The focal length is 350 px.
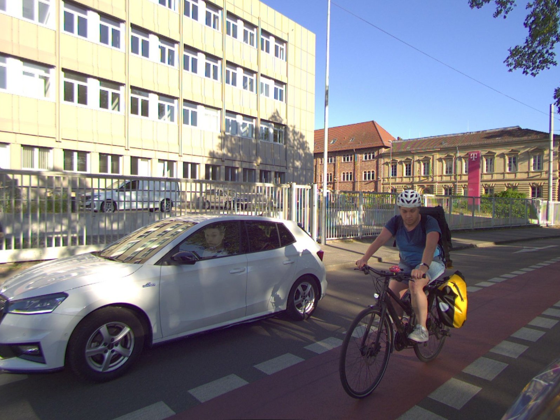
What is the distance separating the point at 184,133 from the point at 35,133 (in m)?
11.3

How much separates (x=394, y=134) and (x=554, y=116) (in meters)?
34.4

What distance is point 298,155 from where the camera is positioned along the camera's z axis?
4150cm

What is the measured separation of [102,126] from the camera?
24890mm

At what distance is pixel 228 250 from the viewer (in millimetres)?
4334

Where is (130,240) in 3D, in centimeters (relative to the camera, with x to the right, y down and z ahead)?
(-194, 38, 440)

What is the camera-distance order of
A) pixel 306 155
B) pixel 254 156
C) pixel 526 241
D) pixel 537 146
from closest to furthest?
pixel 526 241
pixel 254 156
pixel 306 155
pixel 537 146

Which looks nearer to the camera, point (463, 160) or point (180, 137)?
point (180, 137)

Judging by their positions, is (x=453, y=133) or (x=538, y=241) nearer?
(x=538, y=241)

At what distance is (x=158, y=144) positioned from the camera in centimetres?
2805

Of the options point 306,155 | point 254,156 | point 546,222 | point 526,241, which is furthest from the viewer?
point 306,155

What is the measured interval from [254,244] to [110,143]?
24248mm

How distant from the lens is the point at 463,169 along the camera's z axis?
5381 cm

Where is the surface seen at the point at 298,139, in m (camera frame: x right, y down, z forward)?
(2.13, -8.07, 41.42)

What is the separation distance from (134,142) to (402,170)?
46.5 m

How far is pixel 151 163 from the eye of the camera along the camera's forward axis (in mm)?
27800

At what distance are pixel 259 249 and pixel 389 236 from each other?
2.00 m

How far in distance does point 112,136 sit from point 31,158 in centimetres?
540

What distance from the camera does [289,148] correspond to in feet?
132

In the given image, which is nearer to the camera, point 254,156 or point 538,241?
point 538,241

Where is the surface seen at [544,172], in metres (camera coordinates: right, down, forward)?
(34.72, -4.77, 47.31)

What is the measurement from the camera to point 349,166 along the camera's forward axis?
6691 centimetres

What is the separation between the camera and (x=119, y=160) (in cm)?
2611
